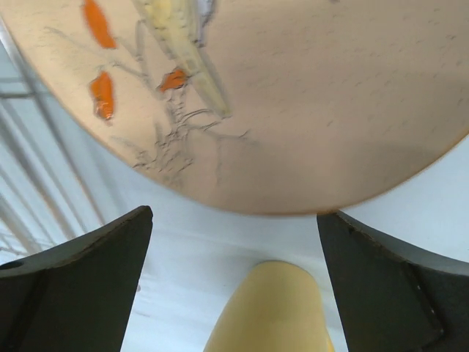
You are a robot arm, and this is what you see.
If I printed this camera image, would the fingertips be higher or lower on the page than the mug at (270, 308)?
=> higher
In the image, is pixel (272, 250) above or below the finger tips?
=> below
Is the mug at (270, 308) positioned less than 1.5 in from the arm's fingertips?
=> no
